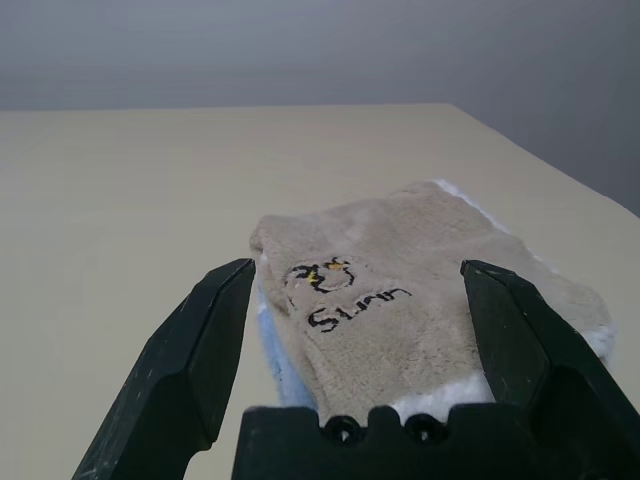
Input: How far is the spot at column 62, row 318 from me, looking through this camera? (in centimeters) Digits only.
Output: 27.5
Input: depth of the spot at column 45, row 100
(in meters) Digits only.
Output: 0.911
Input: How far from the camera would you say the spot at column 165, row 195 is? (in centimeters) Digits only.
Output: 47.9
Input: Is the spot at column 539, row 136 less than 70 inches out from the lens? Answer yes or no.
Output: Yes
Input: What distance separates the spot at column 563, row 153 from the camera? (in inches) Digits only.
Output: 44.5
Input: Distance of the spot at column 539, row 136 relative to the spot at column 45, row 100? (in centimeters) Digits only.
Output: 126.0
